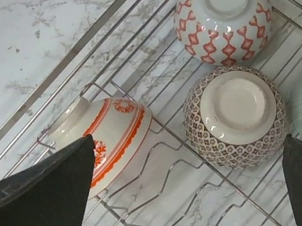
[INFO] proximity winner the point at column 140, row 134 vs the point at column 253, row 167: the point at column 140, row 134
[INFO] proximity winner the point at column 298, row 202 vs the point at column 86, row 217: the point at column 298, row 202
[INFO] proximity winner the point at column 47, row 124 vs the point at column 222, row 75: the point at column 222, row 75
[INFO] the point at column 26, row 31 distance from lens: 48 centimeters
